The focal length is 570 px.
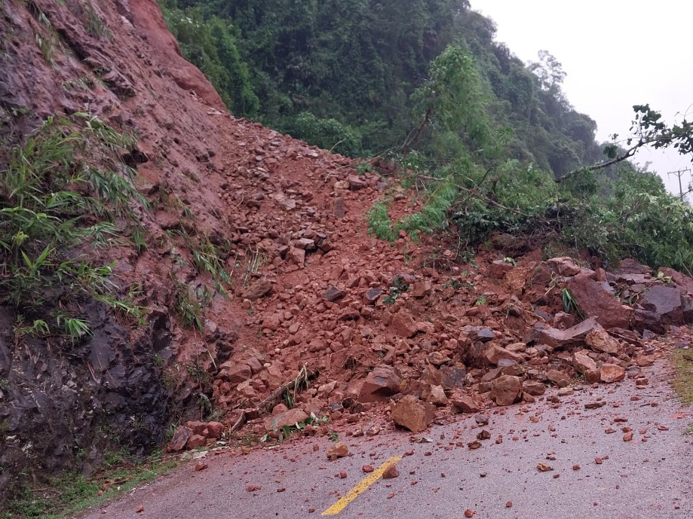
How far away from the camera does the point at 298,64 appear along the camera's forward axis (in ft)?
67.5

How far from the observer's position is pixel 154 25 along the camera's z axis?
1231cm

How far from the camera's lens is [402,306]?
289 inches

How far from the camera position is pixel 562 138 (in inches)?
1310

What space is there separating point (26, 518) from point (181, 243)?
13.0 feet

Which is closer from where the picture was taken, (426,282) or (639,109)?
(426,282)

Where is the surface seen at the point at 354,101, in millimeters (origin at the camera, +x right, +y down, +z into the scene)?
(325, -5932, 21506)

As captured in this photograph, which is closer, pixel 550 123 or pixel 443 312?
pixel 443 312

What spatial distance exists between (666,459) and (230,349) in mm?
4870

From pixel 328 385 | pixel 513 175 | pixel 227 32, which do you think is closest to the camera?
pixel 328 385

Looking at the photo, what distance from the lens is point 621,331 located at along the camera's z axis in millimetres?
6935

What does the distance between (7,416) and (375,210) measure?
6.03 metres

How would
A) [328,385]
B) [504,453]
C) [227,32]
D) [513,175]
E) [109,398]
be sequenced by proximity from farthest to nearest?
[227,32] → [513,175] → [328,385] → [109,398] → [504,453]

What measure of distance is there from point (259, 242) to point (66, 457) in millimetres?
4746

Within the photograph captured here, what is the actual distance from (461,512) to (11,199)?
15.6ft

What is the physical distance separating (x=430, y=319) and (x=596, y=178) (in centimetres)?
726

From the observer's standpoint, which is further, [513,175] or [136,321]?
[513,175]

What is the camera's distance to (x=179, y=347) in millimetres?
6363

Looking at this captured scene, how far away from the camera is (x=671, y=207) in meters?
10.0

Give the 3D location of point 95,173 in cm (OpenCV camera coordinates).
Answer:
(-269, -93, 632)

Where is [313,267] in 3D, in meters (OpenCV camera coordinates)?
(-0.49, 0.12, 8.59)

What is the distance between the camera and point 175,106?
34.9ft

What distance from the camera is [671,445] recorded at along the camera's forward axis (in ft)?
12.3
